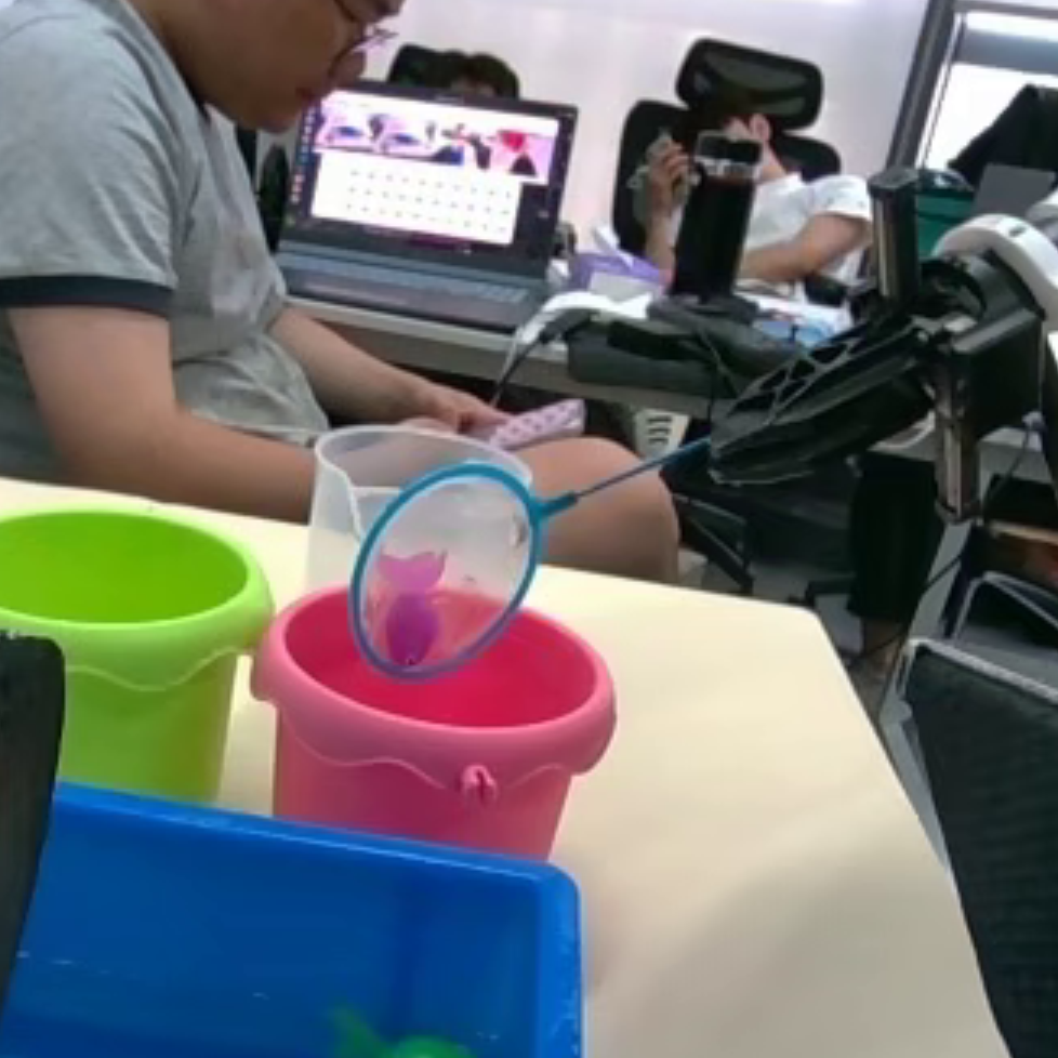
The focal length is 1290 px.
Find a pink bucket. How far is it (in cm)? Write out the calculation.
Pixel: (468, 754)
Edge pixels: (256, 691), (605, 746)
Size in pixels = sqrt((605 - 256)^2 + (746 - 691)^2) = 353 px
Actual size: about 11.4 cm
Distance from the camera = focal length * actual size / size in pixels = 1290 * 11.4 / 353 = 41.7 cm
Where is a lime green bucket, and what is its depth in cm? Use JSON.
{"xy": [95, 592], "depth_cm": 48.6}
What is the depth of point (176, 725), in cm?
42.3
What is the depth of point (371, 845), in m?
0.337
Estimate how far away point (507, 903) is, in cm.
33.1
